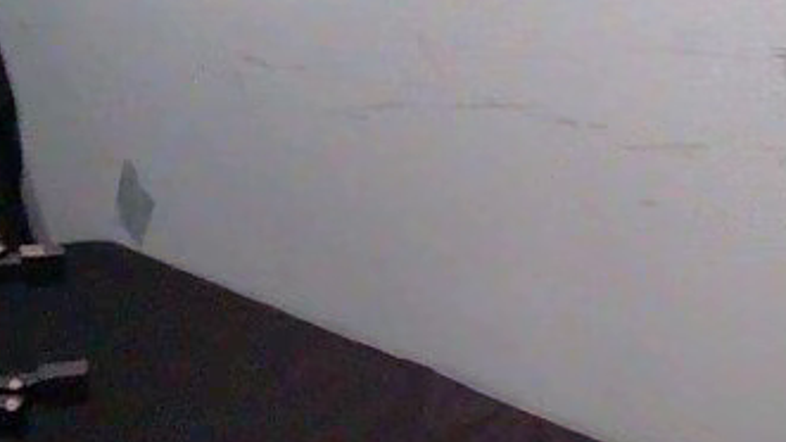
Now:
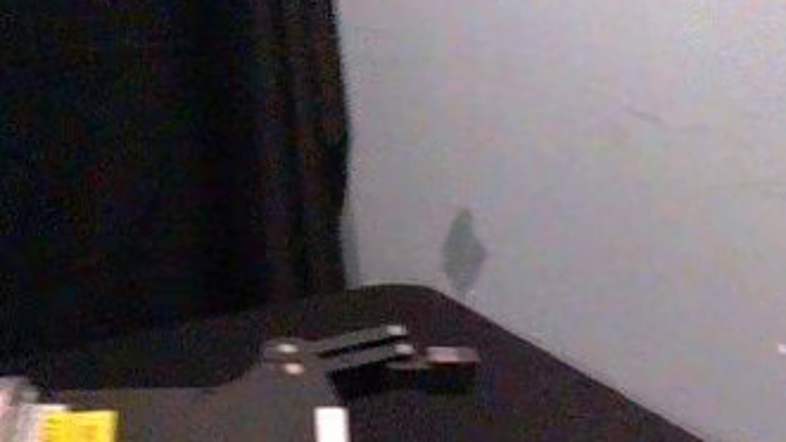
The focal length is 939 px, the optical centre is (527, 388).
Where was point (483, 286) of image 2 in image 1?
[155, 232]
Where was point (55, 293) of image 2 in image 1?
out of view
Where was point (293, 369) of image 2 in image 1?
out of view
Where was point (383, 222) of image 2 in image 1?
[60, 185]
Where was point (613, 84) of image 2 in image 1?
[226, 33]
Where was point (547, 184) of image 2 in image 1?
[190, 129]
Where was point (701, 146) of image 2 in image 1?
[299, 81]
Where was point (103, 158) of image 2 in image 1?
out of view
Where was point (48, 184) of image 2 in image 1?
out of view
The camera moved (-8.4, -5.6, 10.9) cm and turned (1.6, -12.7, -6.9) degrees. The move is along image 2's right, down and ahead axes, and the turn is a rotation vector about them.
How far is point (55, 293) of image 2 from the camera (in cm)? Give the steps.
Match in image 1: out of view, so can't triangulate
Estimated depth: about 85.2 cm
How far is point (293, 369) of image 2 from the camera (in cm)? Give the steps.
Match in image 1: out of view, so can't triangulate
Estimated depth: about 31.8 cm
